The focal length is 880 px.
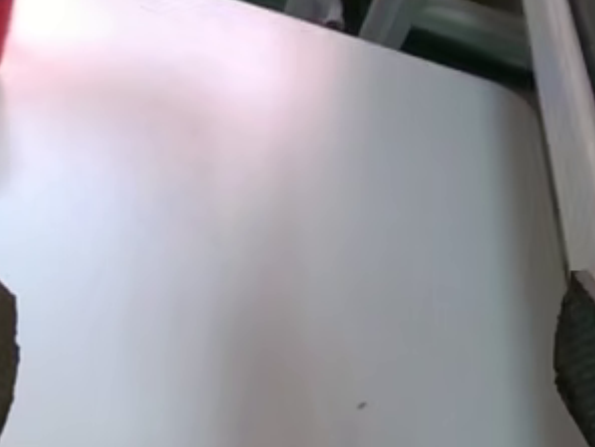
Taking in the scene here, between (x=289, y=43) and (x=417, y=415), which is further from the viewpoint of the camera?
(x=289, y=43)

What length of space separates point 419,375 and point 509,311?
4.32 inches

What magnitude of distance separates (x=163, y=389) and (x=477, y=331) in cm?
25.0

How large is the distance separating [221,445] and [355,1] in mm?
1106

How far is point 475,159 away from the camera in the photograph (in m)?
0.82

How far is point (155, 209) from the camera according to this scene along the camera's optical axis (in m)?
0.68

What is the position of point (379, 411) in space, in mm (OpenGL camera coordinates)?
(55, -129, -598)

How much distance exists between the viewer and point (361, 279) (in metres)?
0.68

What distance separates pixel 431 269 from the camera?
707 mm

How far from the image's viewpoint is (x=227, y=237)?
67.5cm

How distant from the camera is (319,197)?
0.73 metres

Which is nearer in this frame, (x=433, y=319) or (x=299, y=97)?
(x=433, y=319)

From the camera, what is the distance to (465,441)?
0.60m

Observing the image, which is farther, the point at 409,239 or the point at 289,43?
the point at 289,43

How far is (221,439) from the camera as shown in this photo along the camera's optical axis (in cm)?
55.0

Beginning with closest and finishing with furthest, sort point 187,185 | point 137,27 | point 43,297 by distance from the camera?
point 43,297
point 187,185
point 137,27

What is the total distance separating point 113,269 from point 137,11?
328 mm

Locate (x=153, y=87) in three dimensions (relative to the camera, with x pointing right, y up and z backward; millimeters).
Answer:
(-129, 121, -773)

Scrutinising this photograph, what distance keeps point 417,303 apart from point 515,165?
21.8 centimetres

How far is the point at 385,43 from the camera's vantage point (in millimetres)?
1196

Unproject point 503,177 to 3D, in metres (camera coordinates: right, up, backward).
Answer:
(0.185, 0.041, -0.810)

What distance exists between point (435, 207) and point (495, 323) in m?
0.12

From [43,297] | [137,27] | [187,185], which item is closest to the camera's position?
[43,297]
